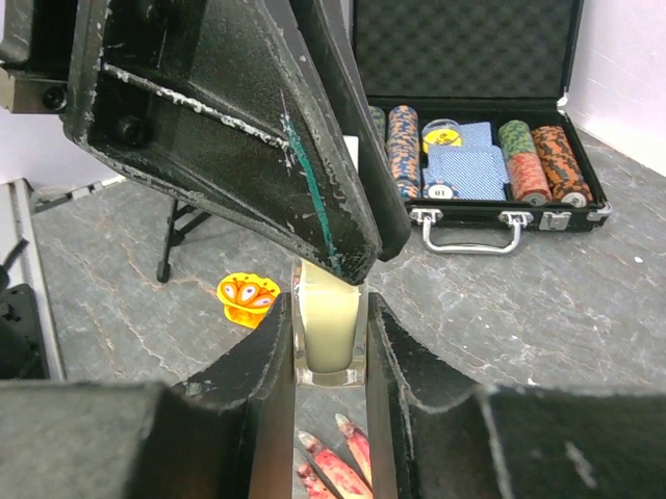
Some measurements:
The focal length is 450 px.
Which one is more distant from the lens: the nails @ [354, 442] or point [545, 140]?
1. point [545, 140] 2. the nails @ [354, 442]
1.
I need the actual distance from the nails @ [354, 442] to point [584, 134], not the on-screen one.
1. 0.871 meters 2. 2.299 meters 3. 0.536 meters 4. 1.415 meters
3.
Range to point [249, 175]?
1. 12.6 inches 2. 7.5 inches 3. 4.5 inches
3.
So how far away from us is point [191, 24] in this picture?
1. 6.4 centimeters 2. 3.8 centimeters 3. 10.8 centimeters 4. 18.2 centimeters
3.
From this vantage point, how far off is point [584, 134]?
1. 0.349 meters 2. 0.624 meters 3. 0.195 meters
2.
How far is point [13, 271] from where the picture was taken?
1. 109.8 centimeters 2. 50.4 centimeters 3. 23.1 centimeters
2.
